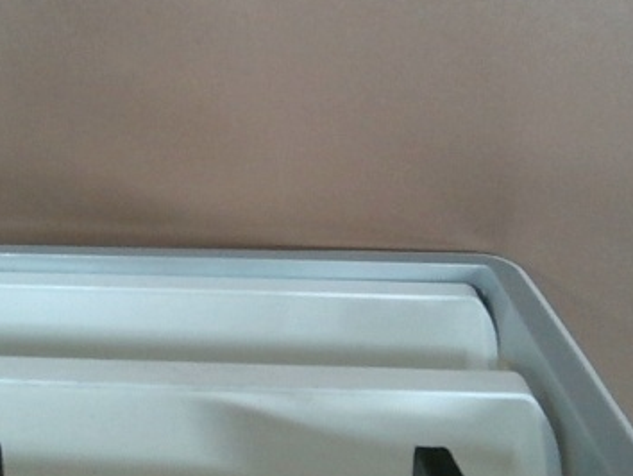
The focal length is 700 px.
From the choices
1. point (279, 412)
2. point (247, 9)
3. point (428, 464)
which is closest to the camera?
point (428, 464)

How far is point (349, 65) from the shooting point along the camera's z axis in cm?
24.8

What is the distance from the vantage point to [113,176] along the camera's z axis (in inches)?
10.43

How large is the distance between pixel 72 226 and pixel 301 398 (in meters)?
0.133

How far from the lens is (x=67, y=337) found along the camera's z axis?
266mm

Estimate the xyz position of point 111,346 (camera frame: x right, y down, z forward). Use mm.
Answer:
(-81, 43, 268)

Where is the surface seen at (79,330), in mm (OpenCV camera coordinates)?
(-93, 36, 265)

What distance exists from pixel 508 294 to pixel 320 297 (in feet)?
0.218

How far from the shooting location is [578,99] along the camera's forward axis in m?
0.253

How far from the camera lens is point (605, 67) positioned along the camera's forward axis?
0.248 meters

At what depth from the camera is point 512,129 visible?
0.258m

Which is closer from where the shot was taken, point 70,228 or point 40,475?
point 40,475

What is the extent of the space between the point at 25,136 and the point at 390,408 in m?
0.171

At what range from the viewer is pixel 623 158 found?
262 millimetres

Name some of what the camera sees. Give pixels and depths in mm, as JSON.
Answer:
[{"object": "drawer", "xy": [104, 441], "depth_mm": 199}]

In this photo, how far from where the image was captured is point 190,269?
10.48 inches

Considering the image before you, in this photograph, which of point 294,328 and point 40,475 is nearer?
point 40,475

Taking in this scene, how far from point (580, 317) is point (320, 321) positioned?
0.352ft
